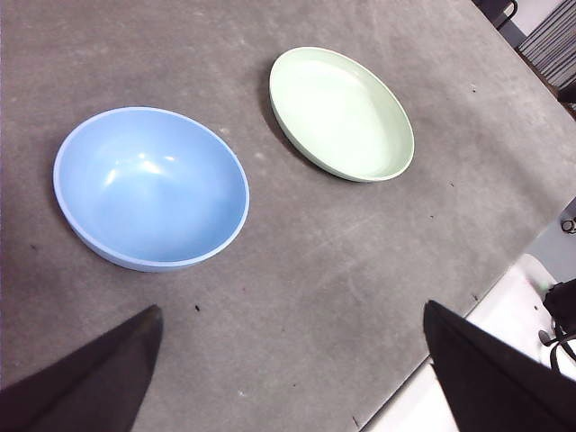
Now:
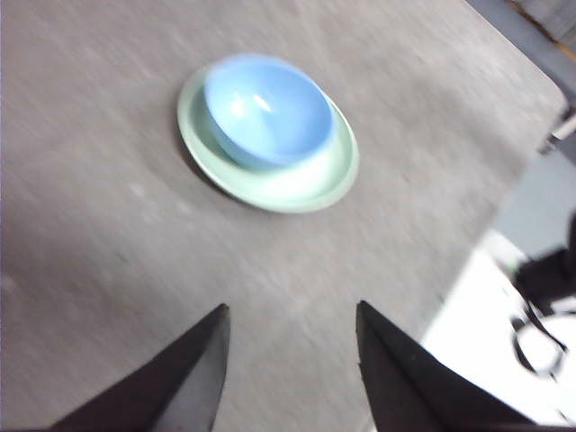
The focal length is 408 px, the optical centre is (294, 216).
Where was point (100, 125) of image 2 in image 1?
[199, 72]
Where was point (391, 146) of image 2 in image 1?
[443, 156]
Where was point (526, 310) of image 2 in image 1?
[554, 328]
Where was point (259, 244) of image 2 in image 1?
[319, 204]
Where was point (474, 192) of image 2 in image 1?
[513, 214]
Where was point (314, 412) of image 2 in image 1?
[351, 359]
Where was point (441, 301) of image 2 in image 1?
[475, 300]
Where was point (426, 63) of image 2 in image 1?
[480, 96]
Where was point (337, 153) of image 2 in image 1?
[396, 147]
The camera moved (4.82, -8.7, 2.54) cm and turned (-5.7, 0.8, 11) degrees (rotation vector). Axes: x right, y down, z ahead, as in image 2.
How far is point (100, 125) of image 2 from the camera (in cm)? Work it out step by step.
In image 1: (199, 72)
Lens distortion: small
Without the rotation = (199, 72) rotated by (5.7, -0.8, -11) degrees = (158, 47)
Disparity in y = 47 - 125 = -78 px
Pixels from centre = 47 - 216 = -169 px
Depth = (focal length · move down - pixels from centre · move ahead) / disparity = (408 · (-8.7) - (-169) · 2.54) / (-78) = (-3549.6 - (-429.26)) / (-78) = -3120.34 / (-78) = 40.0 cm
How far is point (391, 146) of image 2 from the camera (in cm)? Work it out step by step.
In image 1: (443, 156)
Lens distortion: small
Without the rotation = (443, 156) rotated by (5.7, -0.8, -11) degrees = (422, 87)
Disparity in y = 87 - 146 = -59 px
Pixels from centre = 87 - 216 = -129 px
Depth = (focal length · move down - pixels from centre · move ahead) / disparity = (408 · (-8.7) - (-129) · 2.54) / (-59) = (-3549.6 - (-327.66)) / (-59) = -3221.94 / (-59) = 54.6 cm
